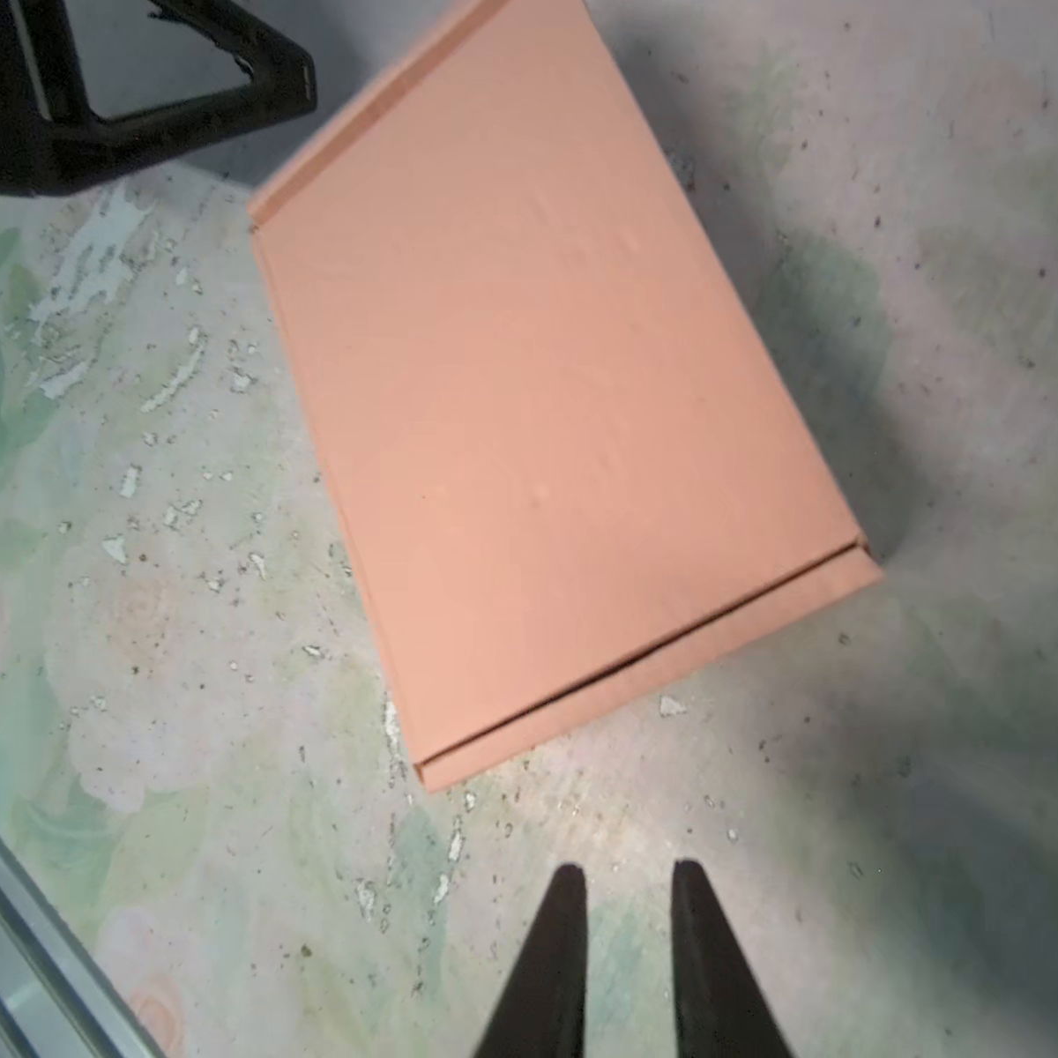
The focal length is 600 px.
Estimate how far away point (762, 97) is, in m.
0.160
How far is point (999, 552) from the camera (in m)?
0.132
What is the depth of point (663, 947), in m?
0.148
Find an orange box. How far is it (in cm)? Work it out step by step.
Pixel: (547, 402)
Edge pixels: (318, 462), (721, 265)
Apparent size = √((721 - 318)² + (462 - 265)²) = 449 px
Physical size ≈ 10.2 cm
Distance = focal length · physical size / apparent size = 600 · 10.2 / 449 = 13.6 cm
